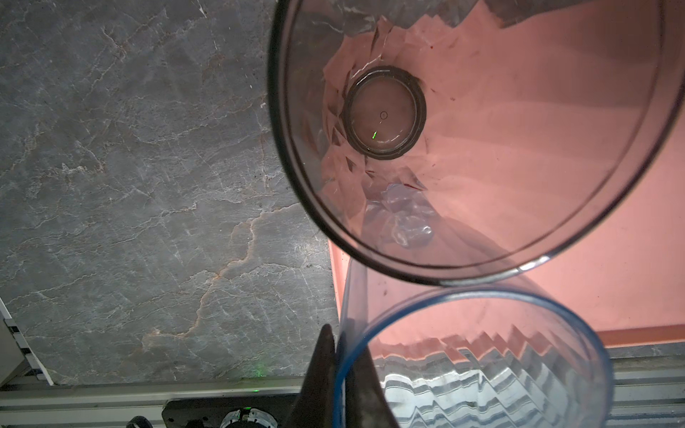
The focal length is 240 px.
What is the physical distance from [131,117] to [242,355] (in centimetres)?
23.3

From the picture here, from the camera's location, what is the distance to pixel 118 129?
194 mm

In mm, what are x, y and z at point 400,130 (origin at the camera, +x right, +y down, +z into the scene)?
(45, -52, 184)

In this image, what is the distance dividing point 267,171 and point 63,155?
17.3 centimetres

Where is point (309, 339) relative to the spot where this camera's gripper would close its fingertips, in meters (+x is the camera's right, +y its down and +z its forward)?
(-0.034, 0.081, 0.154)

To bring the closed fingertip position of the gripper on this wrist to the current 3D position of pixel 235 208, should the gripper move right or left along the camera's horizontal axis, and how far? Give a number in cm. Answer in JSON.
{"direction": "left", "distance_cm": 9.3}

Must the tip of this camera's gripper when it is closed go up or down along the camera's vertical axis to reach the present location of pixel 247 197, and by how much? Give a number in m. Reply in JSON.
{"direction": "up", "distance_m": 0.056}

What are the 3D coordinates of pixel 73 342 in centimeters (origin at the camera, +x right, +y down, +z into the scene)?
(-29.0, 14.1, 25.9)

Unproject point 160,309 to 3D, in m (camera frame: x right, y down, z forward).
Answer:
(-0.185, 0.100, 0.243)

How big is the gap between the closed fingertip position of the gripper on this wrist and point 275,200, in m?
0.137

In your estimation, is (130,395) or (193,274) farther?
(130,395)

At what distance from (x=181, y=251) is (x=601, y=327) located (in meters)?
0.405

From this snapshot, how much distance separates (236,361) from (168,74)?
10.38 inches

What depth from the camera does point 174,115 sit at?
0.190 m

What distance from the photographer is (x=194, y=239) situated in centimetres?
22.0

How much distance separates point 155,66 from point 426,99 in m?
0.204

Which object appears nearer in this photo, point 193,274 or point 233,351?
point 193,274

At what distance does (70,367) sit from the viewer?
0.881 feet

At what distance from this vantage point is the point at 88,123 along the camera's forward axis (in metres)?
0.193

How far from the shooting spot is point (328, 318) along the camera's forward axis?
0.786 ft

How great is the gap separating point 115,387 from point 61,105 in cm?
28.6

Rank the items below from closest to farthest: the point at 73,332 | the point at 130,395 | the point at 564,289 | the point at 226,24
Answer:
1. the point at 226,24
2. the point at 564,289
3. the point at 73,332
4. the point at 130,395

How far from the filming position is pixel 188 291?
0.235 metres

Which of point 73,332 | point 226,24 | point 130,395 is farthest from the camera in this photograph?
point 130,395

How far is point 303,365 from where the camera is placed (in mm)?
258

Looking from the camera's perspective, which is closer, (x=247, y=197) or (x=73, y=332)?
(x=247, y=197)

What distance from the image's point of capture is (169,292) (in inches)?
9.32
